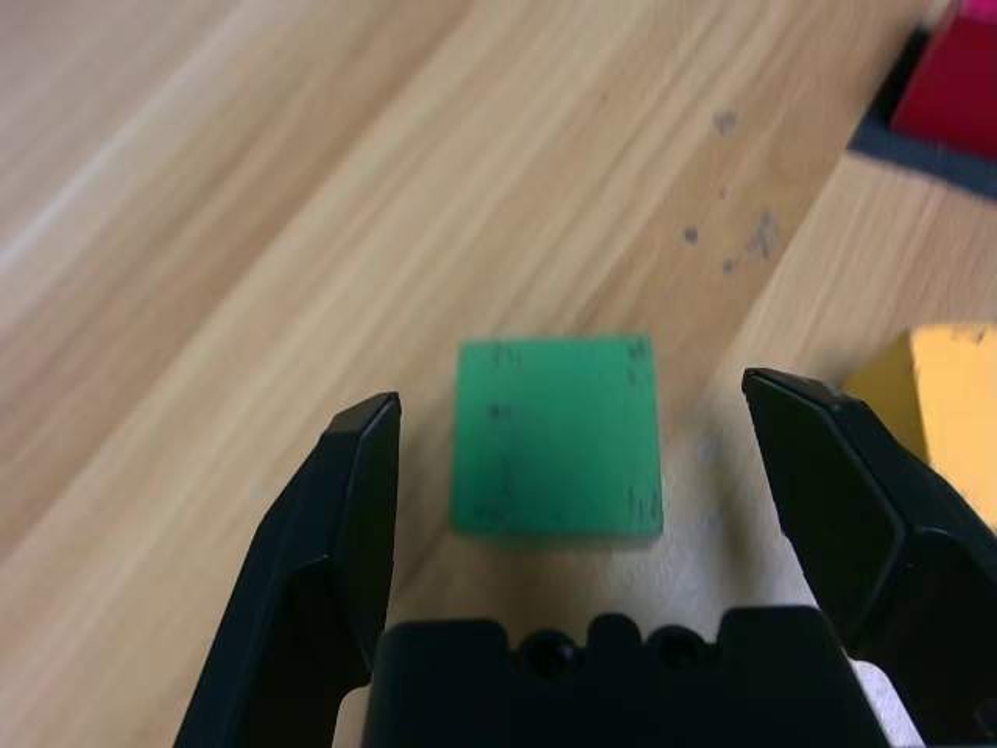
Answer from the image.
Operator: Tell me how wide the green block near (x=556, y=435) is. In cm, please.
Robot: About 4.1 centimetres.
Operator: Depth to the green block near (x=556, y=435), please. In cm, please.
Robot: It's roughly 12.2 centimetres from the lens.
